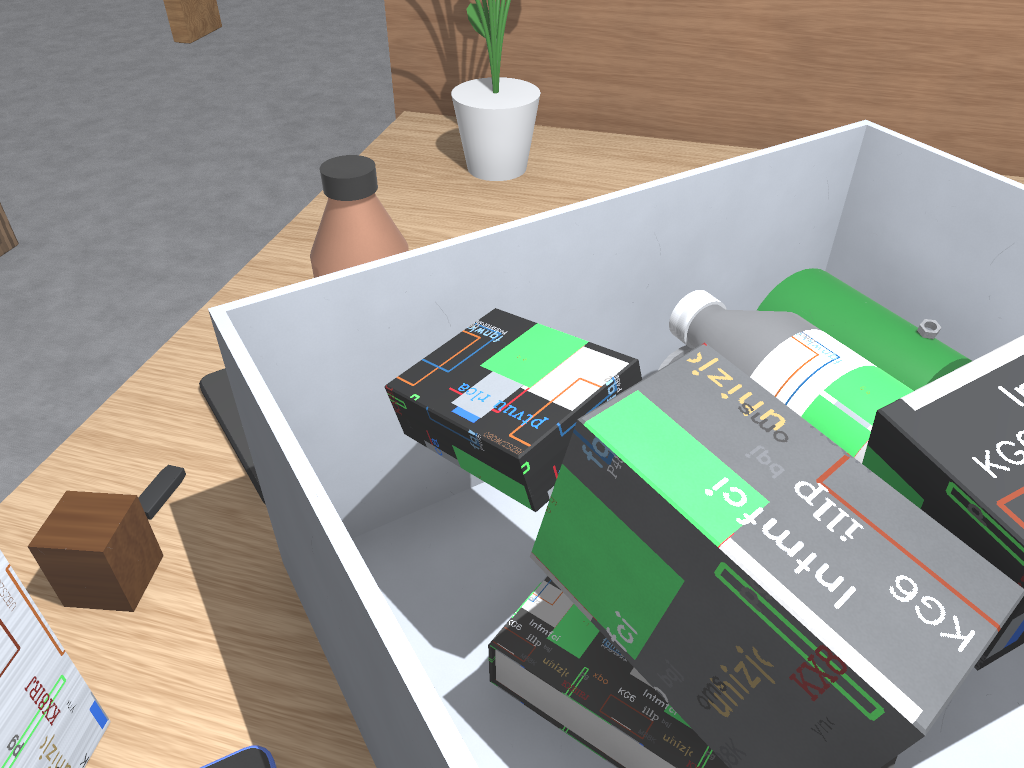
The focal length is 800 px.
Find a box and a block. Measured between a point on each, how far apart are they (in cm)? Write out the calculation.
Box: pixel (508, 400), depth ≈ 31.2 cm
Block: pixel (97, 550), depth ≈ 39.0 cm
Difference in the image plane ≈ 21.3 cm
Depth difference = 39.0 - 31.2 = 7.8 cm
Straight-line distance = √(difference in the image plane² + depth difference²) = √(21.3² + 7.8²) = 22.7 cm
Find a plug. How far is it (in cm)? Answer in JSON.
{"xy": [161, 489], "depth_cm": 47.8}
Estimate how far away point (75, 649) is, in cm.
40.4
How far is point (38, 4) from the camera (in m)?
3.59
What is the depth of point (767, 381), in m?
0.37
